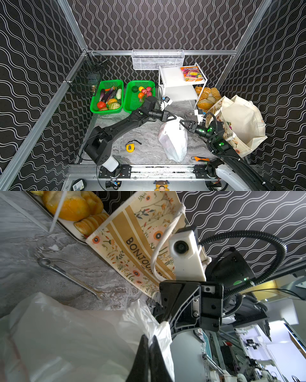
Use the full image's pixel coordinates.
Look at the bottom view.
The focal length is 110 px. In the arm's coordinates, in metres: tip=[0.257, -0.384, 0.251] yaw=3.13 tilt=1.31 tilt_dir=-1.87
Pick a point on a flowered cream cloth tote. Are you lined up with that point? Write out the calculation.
Flowered cream cloth tote: pixel (132, 245)
Going straight down, the gripper lands at: (149, 342)
Offset right in the image ~ 0.025 m (measured in the arm's xy plane; from this camera angle, the point appears left of the landing spot)
Offset up in the image ~ 0.281 m
Image right, in the arm's axes = (cos(yaw), sin(yaw)) = (cos(3.13), sin(3.13)) = (-1.000, 0.012)
Image up, in the arm's axes = (-sin(yaw), cos(yaw)) = (-0.012, -1.000)
Move = offset right * image right + offset up * image up = 0.025 * (-1.000, 0.012) + 0.281 * (-0.012, -1.000) = (-0.028, -0.281) m
Goal = tip + move = (0.257, -0.384) + (-0.028, -0.281) = (0.229, -0.665) m
Length of the move = sqrt((-0.028)**2 + (-0.281)**2) = 0.282 m
Lined up (within 0.02 m)? 0.282 >= 0.02, so no
